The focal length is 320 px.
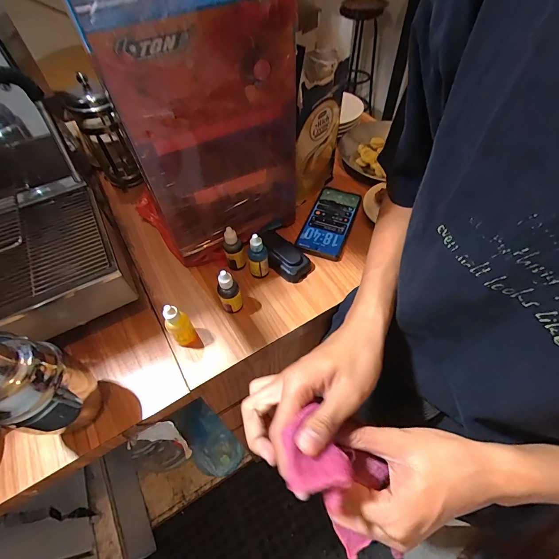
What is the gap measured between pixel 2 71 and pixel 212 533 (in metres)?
1.327

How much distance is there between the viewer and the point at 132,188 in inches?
25.17

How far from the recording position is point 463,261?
0.229 meters

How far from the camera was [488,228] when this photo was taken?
8.11 inches

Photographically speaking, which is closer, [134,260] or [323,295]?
[323,295]

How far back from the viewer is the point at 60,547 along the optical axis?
0.795 meters

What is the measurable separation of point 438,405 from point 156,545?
3.952 feet

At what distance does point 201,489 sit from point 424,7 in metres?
1.379

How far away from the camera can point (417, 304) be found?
284 millimetres

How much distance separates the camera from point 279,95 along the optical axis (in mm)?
375

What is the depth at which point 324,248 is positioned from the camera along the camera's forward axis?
0.520 meters

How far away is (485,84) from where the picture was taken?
19.3 centimetres

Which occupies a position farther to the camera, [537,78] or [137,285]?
[137,285]

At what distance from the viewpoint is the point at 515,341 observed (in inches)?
8.87

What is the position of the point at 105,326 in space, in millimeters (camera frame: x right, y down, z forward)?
(-259, 69, 470)

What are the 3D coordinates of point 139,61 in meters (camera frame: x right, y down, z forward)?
(-0.127, -0.198, 0.288)

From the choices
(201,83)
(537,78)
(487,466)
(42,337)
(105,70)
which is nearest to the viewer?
(537,78)

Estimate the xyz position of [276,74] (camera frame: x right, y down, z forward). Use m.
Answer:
(-0.003, -0.227, 0.349)

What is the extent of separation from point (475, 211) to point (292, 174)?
32.1 cm

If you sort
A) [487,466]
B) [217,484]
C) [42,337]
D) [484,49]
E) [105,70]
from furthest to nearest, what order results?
1. [217,484]
2. [42,337]
3. [105,70]
4. [487,466]
5. [484,49]

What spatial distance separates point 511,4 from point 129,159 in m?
0.645

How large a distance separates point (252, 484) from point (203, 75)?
131.4cm

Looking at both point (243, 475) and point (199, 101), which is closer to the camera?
point (199, 101)
